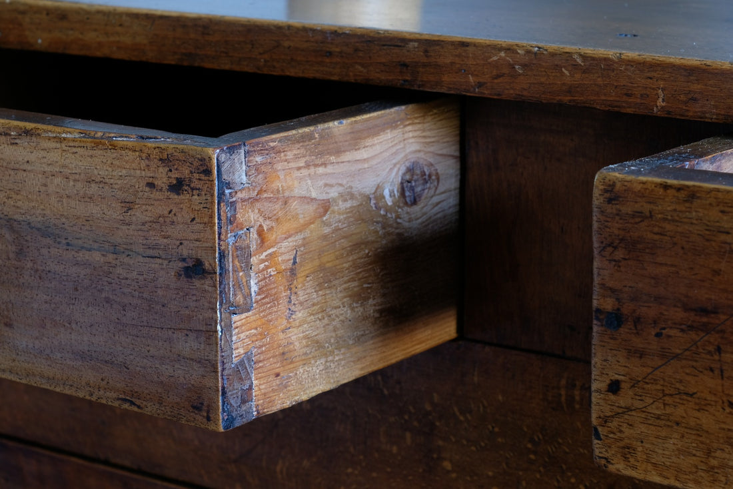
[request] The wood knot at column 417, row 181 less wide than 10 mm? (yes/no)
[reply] No.
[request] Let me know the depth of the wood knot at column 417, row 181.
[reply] 675 mm.
